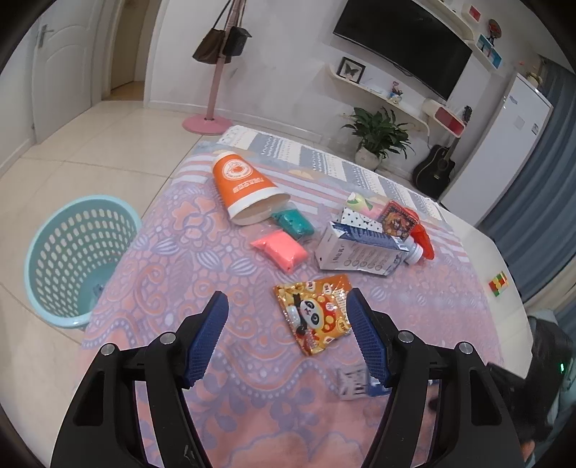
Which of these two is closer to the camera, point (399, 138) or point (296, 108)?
point (399, 138)

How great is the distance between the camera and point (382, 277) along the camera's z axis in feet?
1.073

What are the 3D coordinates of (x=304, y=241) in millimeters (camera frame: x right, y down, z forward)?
(24, 5, 322)

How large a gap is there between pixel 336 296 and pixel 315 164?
35.1cm

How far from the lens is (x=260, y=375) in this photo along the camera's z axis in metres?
0.182

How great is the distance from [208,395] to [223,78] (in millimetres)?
1785

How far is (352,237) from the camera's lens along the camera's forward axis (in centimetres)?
27.5

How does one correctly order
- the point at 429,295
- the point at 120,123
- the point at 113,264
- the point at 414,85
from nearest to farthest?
1. the point at 429,295
2. the point at 113,264
3. the point at 120,123
4. the point at 414,85

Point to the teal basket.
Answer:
(72, 259)

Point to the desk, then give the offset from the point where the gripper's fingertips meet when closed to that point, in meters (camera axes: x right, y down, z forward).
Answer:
(173,252), offset (-0.135, -0.018, 0.106)

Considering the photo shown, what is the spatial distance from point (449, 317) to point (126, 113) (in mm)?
2179

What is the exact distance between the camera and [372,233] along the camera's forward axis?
0.982ft

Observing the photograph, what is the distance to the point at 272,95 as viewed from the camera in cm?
140.9

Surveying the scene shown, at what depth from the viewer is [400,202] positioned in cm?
54.8

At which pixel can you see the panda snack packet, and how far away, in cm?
(315,317), 23.7 cm

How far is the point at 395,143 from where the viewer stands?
1.323m

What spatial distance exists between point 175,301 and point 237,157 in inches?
8.86

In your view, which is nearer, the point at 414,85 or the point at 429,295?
the point at 429,295

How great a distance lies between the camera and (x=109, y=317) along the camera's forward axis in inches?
6.28

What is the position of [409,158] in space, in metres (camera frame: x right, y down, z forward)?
(1.114, -0.735, 1.725)
